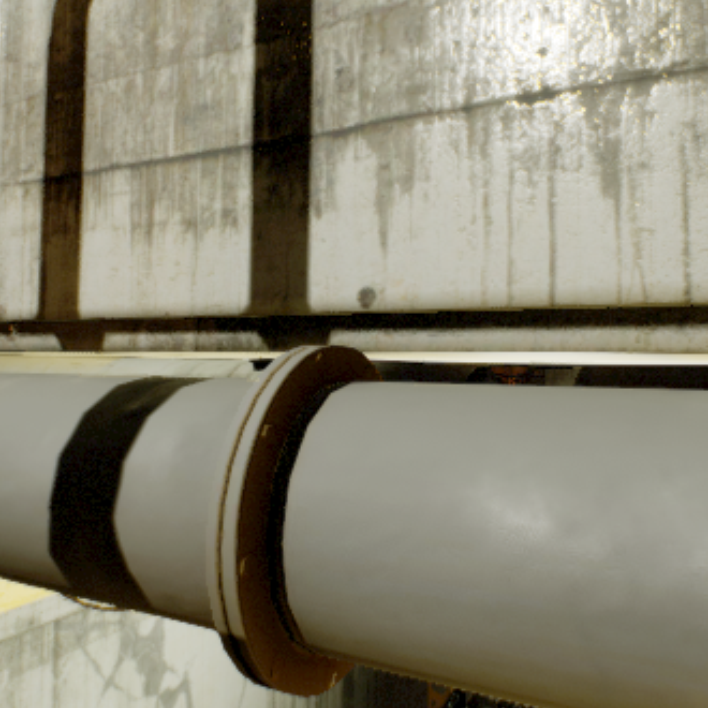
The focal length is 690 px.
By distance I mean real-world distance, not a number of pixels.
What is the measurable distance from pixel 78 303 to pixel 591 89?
1604mm

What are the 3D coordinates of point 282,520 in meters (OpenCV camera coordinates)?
(-0.12, 0.27, 1.11)

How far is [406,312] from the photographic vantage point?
174cm

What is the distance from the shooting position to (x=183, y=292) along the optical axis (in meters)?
1.97

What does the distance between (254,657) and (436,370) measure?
11.1 meters

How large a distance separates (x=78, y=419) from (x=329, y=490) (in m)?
0.63

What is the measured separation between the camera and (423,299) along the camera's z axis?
163 cm

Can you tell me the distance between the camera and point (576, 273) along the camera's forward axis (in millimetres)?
1479

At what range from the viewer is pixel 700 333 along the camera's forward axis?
1460mm

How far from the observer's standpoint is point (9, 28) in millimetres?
2349

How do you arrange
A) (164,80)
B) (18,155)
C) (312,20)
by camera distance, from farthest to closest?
(18,155) → (164,80) → (312,20)

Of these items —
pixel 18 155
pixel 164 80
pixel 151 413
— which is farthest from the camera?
pixel 18 155

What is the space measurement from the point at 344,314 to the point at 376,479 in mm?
831

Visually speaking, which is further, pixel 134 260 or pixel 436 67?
pixel 134 260

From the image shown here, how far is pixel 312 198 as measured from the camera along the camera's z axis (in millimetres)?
1779

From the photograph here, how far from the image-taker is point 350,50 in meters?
1.74

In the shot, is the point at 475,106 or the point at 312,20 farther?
the point at 312,20

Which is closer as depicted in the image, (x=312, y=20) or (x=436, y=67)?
(x=436, y=67)

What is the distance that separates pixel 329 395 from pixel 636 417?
51 cm

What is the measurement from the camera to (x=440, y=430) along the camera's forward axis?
108 cm

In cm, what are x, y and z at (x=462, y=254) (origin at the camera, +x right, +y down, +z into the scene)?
(25, -24, 159)

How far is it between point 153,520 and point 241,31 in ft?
4.52

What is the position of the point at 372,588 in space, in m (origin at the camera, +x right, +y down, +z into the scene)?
(0.03, 0.35, 1.04)
